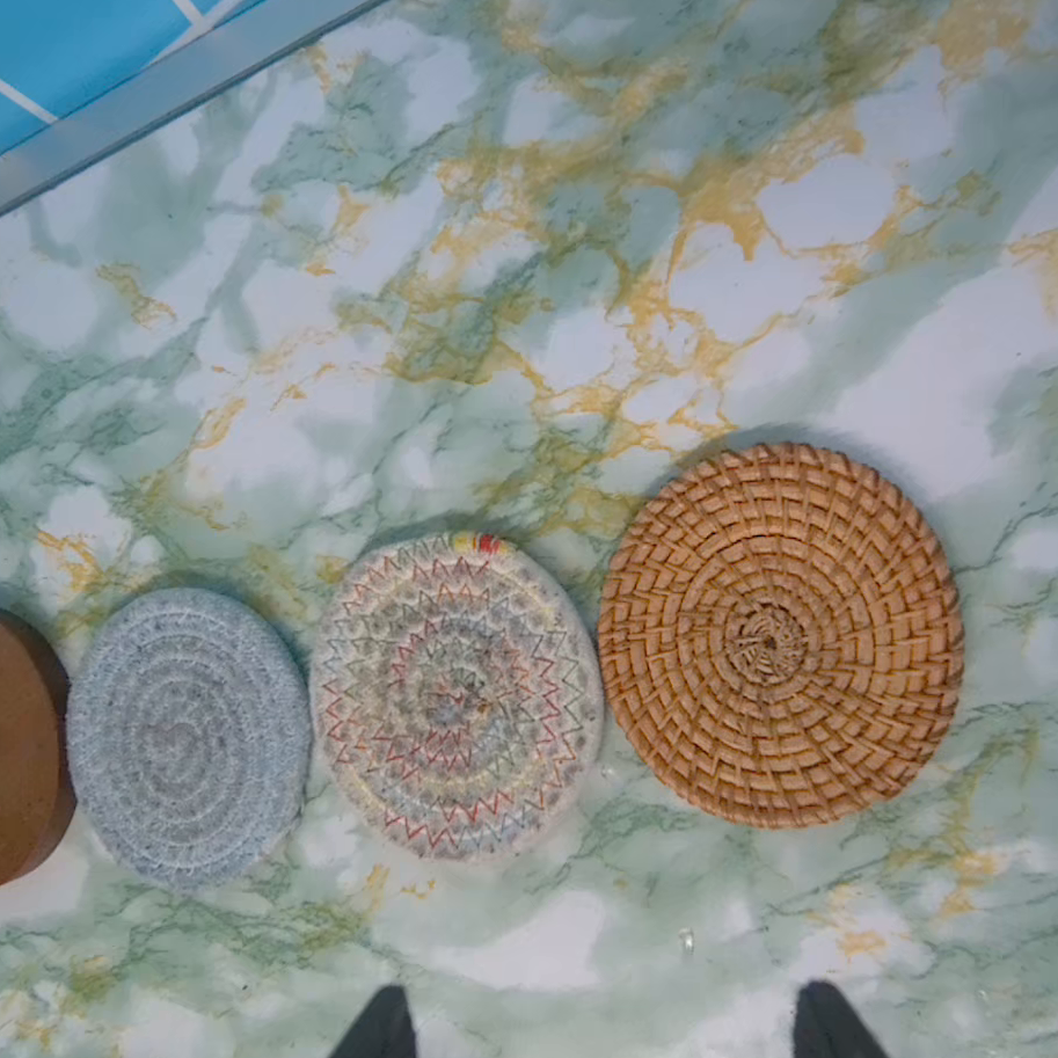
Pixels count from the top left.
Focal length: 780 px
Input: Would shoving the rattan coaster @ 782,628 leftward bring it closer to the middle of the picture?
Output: yes
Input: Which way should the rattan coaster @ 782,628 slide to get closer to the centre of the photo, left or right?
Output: left
